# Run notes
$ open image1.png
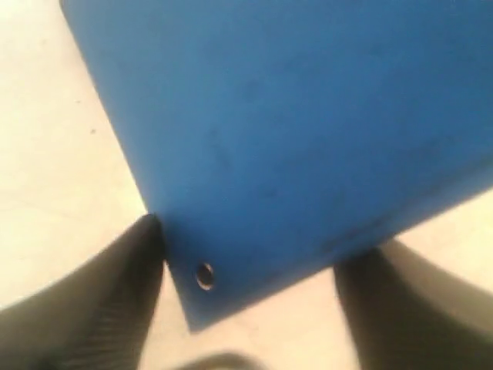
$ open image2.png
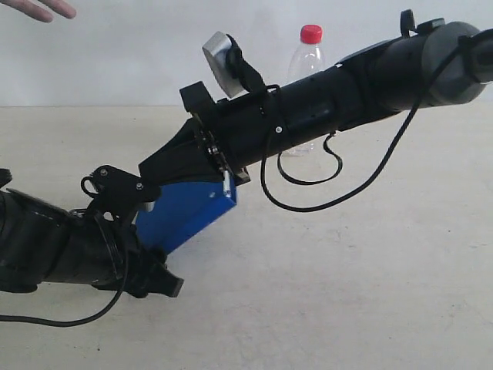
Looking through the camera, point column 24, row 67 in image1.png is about 170 millimetres away.
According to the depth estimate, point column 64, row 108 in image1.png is 164 millimetres from the camera.
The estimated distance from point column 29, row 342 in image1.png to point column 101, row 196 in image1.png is 104 millimetres.
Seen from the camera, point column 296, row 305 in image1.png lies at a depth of 139 millimetres.
